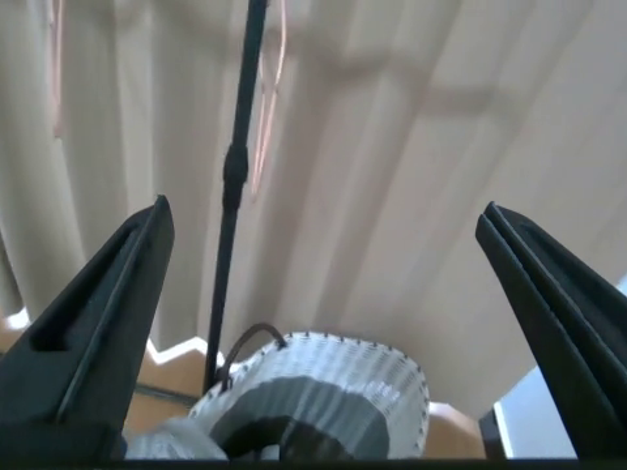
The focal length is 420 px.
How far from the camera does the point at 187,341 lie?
1.159 meters

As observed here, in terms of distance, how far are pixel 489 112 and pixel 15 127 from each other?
2.843ft

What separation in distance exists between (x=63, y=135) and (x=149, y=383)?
65.3 centimetres

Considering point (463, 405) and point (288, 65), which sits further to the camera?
point (463, 405)

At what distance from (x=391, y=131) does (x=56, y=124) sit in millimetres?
599

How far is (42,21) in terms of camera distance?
2.089 feet

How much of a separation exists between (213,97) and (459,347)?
0.938 metres

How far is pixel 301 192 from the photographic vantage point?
854 mm

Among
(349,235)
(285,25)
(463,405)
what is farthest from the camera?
(463,405)

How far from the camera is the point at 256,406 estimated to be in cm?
89.3

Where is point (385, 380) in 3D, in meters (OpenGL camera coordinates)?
(0.145, -0.293, -0.859)

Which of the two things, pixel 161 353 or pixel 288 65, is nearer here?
pixel 288 65

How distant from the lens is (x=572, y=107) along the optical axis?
0.726m

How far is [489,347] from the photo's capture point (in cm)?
113.0

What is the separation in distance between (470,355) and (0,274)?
48.99 inches

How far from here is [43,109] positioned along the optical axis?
0.745m

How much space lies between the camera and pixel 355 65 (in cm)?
70.1

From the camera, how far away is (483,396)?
1.176 m

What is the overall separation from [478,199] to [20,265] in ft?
3.433

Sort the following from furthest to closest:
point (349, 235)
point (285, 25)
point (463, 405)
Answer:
point (463, 405), point (349, 235), point (285, 25)

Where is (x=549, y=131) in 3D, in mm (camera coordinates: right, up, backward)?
(417, 184, -764)

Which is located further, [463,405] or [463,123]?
[463,405]

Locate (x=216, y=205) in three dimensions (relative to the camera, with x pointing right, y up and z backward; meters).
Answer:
(-0.202, 0.061, -0.875)
